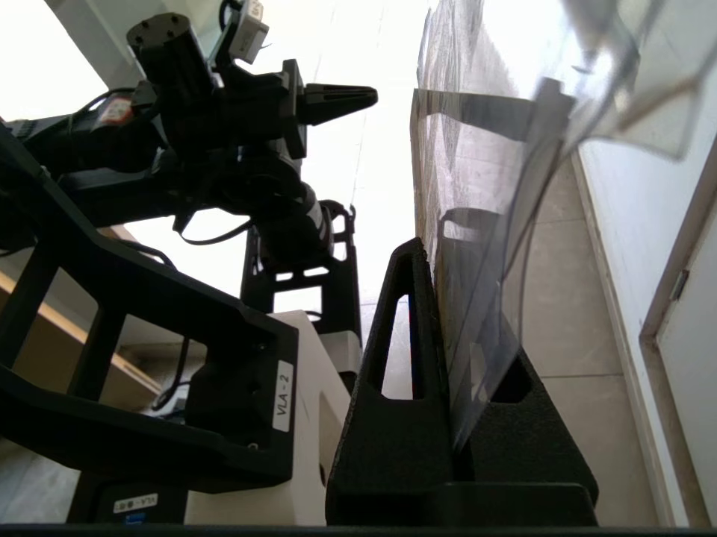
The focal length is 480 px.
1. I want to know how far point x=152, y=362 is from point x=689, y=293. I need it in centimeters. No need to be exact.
169 cm or so.
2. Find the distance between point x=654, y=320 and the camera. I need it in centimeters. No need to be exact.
Depth: 107 cm.
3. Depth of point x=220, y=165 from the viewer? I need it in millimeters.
I'd estimate 513 mm.
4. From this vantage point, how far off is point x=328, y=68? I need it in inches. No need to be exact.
95 in, roughly.
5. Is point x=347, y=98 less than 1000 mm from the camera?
yep
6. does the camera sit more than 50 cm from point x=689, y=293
yep
